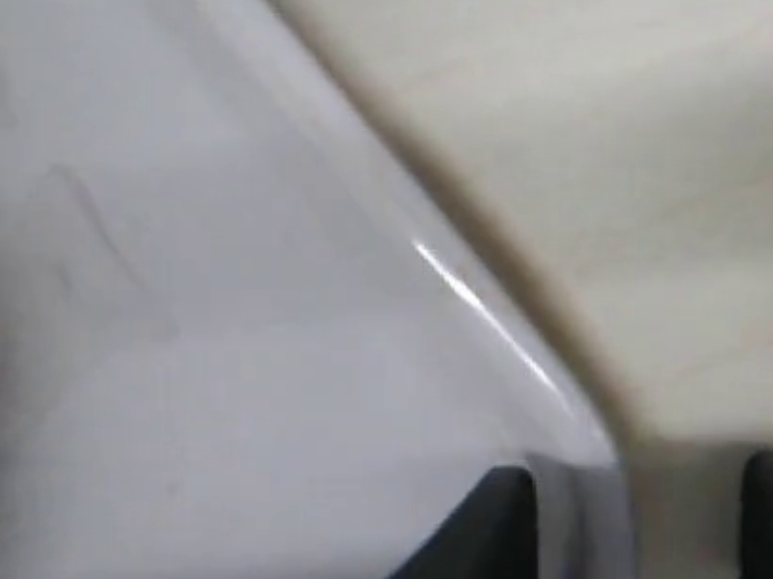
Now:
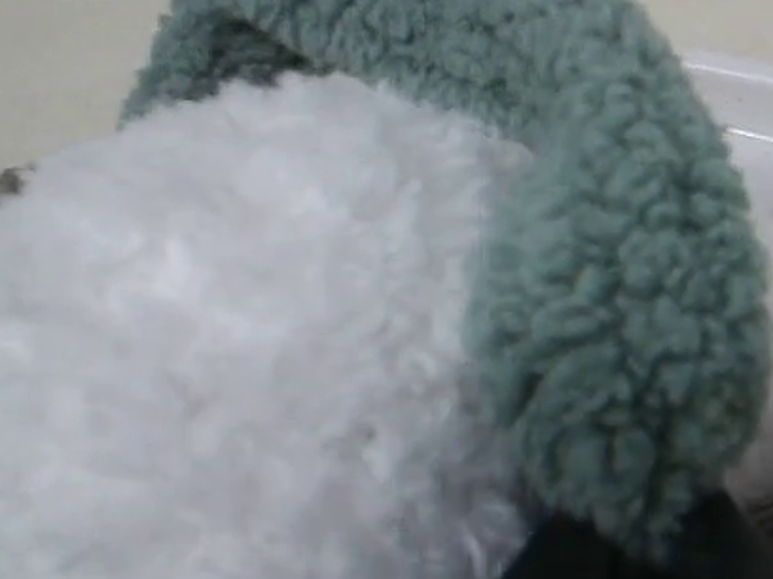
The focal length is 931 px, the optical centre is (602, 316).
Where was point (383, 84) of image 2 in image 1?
out of view
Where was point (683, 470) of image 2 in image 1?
moved
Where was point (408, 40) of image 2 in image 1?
out of view
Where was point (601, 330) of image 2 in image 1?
out of view
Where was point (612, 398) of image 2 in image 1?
out of view
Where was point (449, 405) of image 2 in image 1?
out of view
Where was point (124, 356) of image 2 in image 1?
out of view
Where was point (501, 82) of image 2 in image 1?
out of view
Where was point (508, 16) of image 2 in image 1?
out of view
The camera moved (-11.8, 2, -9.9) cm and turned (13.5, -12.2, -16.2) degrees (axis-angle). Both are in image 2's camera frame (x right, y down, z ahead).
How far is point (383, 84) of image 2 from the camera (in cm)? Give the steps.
Match in image 1: out of view, so can't triangulate
Depth ≈ 12.4 cm
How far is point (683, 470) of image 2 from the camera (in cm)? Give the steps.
Match in image 1: it moved, so can't triangulate
Depth ≈ 10.4 cm
